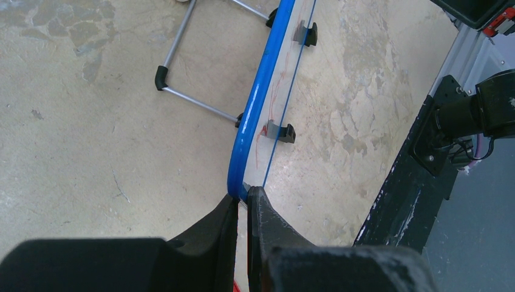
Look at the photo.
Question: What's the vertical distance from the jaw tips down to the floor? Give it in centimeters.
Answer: The drop is 14.8 cm.

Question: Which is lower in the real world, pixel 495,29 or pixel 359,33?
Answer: It's pixel 359,33.

